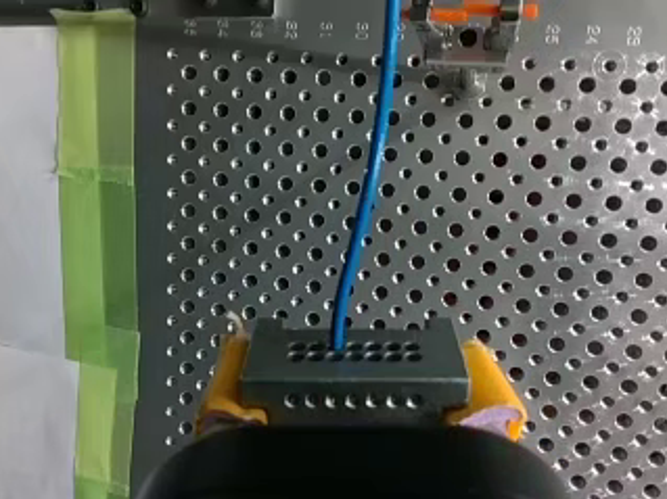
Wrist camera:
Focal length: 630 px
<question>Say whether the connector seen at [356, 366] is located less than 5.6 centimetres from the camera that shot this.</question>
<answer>nope</answer>
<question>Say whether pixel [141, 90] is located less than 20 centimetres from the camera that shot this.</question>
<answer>nope</answer>
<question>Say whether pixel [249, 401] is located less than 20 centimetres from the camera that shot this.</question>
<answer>yep</answer>
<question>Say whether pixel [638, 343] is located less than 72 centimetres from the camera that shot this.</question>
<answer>yep</answer>
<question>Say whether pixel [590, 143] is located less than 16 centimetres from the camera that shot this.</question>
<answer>nope</answer>
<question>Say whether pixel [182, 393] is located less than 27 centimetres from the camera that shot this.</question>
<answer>nope</answer>
